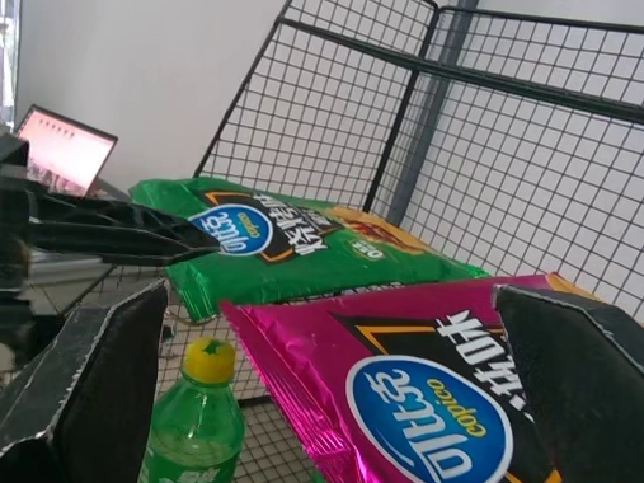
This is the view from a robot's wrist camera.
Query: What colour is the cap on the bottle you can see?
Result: The bottle's cap is yellow.
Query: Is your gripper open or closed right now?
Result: My gripper is open.
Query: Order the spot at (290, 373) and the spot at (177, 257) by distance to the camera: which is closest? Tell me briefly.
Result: Looks like the spot at (290, 373).
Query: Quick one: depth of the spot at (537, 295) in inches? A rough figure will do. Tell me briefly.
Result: It's roughly 4 inches from the lens.
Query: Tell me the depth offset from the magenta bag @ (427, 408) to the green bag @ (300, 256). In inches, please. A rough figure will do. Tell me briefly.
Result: 4 inches.
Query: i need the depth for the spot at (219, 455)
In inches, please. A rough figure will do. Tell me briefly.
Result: Approximately 11 inches.
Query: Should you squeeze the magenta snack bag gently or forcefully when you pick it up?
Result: Gently
